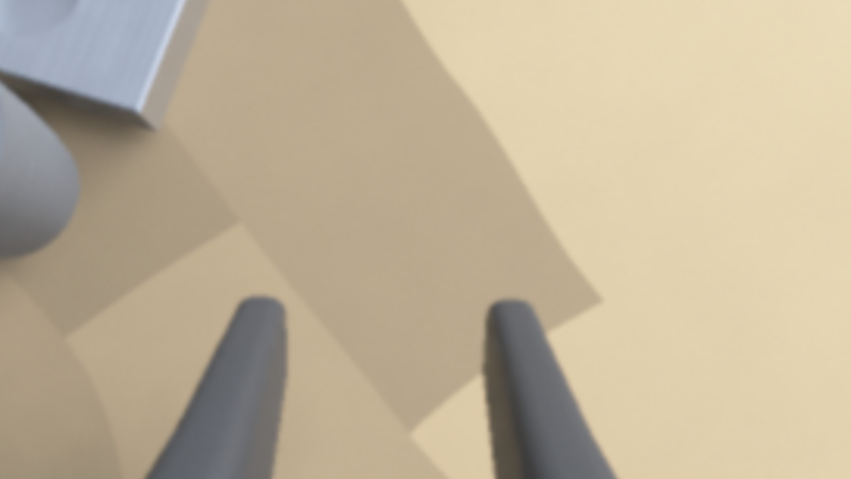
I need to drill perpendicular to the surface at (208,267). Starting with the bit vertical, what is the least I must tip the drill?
0 deg.
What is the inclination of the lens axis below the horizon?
80 deg.
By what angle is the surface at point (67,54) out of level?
0 deg.
